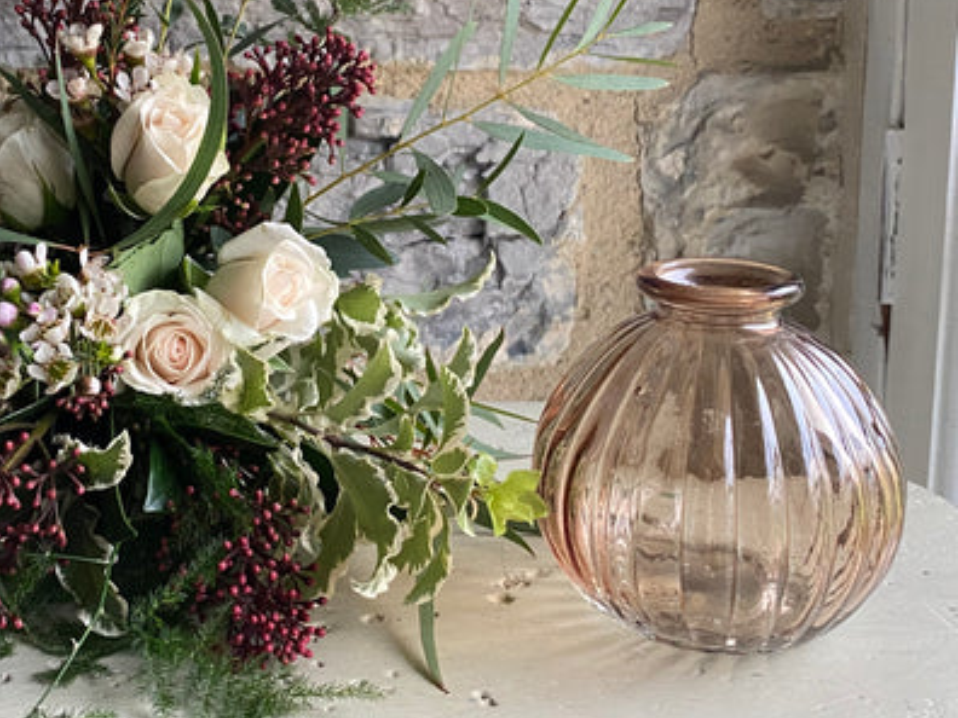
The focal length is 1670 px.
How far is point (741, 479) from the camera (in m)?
0.649
